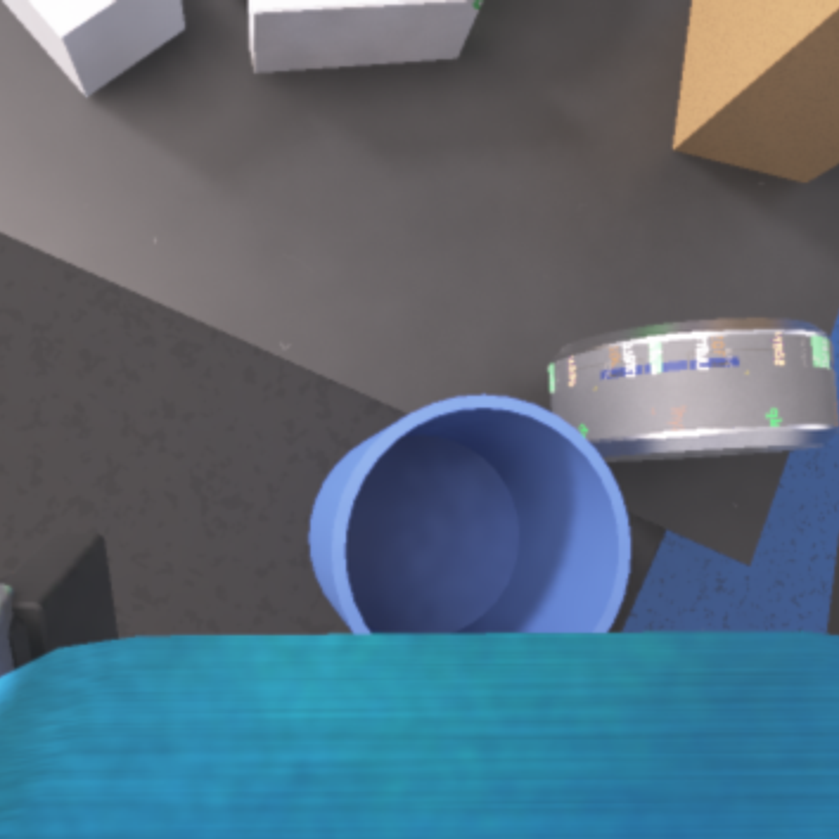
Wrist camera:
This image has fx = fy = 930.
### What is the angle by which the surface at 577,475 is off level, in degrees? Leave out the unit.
90

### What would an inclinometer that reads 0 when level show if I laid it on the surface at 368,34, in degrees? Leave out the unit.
90

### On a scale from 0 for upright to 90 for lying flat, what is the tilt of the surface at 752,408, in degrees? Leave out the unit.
86

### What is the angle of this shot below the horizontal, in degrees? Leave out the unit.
79

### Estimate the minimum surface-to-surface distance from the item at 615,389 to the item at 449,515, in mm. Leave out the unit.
9

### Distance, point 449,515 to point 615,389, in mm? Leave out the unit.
80

